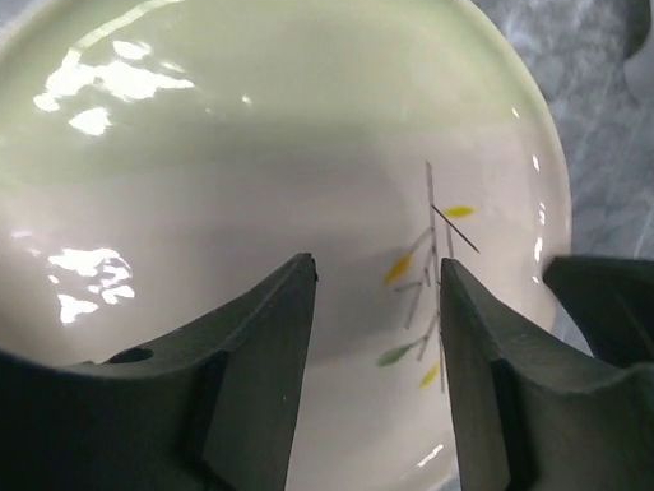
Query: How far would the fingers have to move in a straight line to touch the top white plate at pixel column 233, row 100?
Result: Looks like 6.8 cm.
